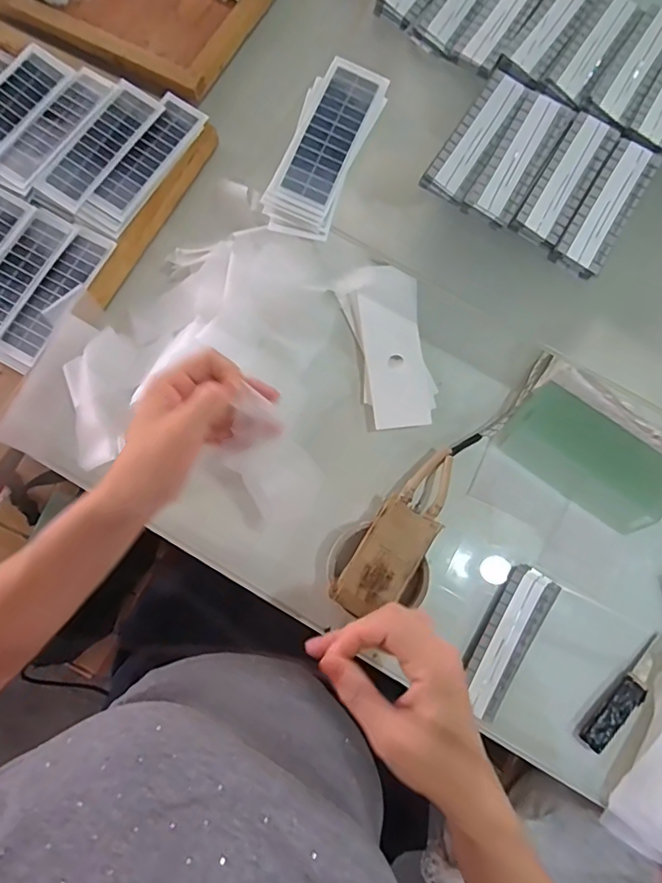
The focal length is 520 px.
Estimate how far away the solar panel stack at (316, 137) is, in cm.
44.2
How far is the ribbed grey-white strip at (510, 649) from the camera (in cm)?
45.5
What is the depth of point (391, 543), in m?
0.444
